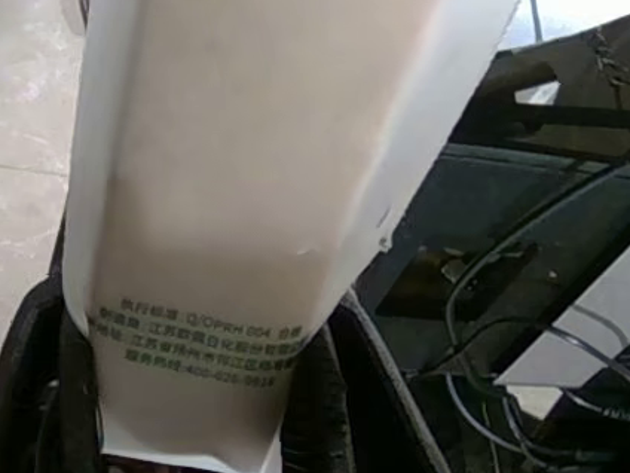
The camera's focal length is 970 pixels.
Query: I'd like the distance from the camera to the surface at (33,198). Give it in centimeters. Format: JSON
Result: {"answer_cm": 113.9}
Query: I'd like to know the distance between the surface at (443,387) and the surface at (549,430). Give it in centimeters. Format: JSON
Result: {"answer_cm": 9.9}
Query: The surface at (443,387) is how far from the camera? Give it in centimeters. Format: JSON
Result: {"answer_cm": 51.4}
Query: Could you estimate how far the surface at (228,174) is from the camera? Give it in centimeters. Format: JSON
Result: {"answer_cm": 9.7}
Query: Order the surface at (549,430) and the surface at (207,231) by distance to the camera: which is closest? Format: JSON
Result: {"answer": "surface at (207,231)"}
